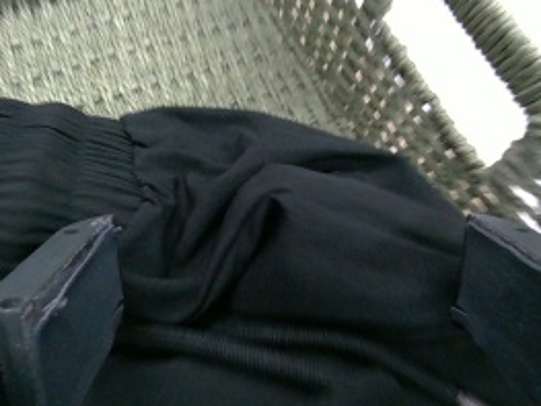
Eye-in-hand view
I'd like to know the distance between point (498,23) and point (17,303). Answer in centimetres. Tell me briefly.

~16.5 cm

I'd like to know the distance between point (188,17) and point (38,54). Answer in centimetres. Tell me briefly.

~8.9 cm

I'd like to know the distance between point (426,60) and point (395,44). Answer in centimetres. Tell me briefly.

~9.4 cm

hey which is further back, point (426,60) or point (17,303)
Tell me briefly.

Point (426,60) lies farther out.

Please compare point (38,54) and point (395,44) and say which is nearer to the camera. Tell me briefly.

Point (395,44), it seems.

